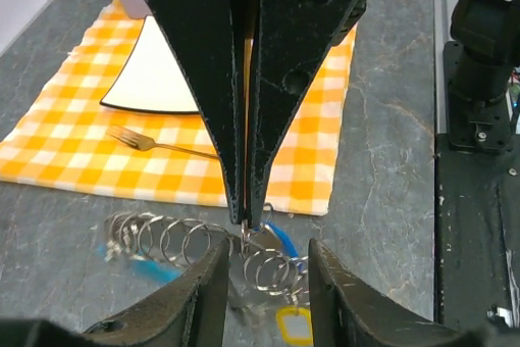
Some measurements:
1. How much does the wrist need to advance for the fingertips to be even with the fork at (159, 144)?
0.298 m
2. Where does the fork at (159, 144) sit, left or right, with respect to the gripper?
Left
